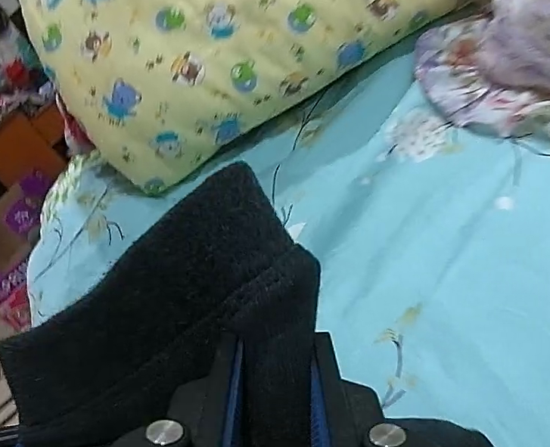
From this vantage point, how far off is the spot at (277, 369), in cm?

12

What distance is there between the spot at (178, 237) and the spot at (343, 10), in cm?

34

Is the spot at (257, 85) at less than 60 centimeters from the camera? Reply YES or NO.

YES.

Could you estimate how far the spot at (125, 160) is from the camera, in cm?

42

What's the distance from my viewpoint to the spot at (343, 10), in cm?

38

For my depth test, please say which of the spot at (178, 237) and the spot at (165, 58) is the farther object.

spot at (165, 58)

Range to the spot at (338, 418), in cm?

9

